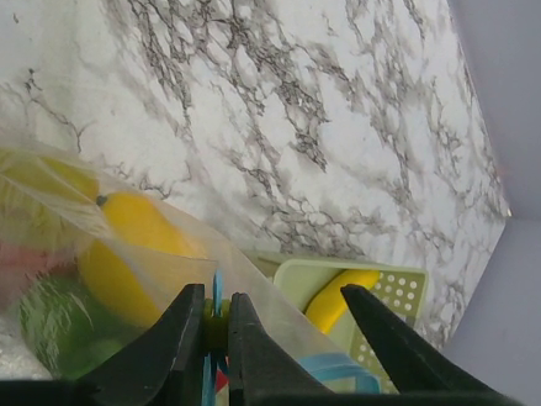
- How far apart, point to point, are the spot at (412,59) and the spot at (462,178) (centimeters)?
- 26.7 centimeters.
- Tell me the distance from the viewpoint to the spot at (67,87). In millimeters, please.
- 343 millimeters.
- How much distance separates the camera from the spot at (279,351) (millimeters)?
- 92 millimeters.
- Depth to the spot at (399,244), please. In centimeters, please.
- 73.0 centimeters.
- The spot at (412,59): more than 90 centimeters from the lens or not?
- No.
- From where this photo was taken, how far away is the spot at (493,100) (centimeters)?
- 83.1 centimeters.
